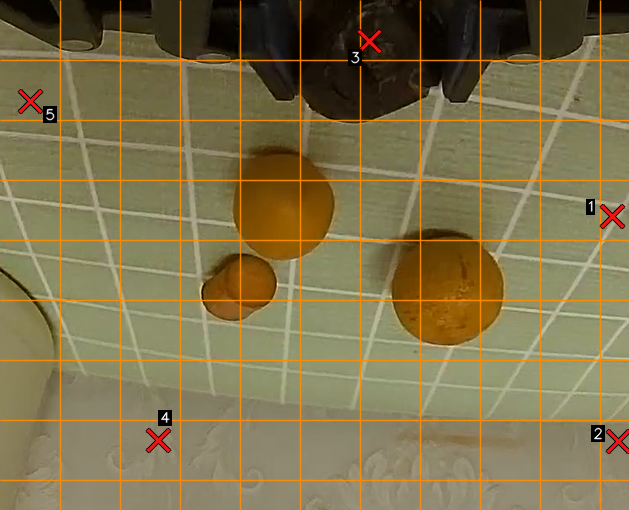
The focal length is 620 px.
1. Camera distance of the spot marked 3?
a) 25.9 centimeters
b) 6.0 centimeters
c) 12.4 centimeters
c
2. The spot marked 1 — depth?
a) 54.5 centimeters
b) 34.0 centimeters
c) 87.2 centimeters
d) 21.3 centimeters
d
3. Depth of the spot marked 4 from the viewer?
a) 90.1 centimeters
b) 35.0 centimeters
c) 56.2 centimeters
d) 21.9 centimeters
b
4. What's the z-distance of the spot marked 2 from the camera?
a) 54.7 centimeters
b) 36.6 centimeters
b
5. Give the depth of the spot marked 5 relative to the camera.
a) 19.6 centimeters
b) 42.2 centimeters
a
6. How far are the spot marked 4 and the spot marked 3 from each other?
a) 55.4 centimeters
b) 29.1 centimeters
b
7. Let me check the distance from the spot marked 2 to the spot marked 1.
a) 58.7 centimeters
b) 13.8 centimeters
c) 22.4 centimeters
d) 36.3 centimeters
c
